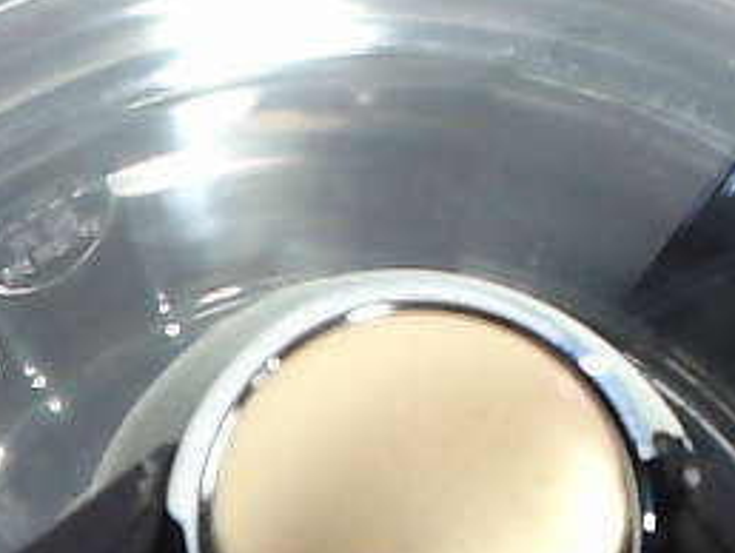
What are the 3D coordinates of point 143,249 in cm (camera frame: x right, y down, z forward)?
(-3.2, -0.4, 18.4)

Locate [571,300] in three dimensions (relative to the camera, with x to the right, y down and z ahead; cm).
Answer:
(2.9, 0.4, 18.6)

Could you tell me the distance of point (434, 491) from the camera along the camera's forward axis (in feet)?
0.36

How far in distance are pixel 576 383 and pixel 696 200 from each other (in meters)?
0.07

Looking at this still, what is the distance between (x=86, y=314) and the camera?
184 millimetres

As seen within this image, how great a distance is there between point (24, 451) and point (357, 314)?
0.280 ft

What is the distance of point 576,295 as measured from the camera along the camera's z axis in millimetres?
186

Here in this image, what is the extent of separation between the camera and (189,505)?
11.6 cm

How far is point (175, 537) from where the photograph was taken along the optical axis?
116 millimetres

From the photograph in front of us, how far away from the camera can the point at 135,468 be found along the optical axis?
0.12m

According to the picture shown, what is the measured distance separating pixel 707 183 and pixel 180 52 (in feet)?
0.25

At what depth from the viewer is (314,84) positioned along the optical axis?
0.601 feet

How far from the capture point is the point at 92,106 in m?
0.18

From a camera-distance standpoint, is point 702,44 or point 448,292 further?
point 702,44

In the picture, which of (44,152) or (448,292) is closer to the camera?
(448,292)

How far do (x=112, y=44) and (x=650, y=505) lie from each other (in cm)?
10.2

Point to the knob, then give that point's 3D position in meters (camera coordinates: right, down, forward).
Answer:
(420, 520), at (0.004, 0.020, 0.107)
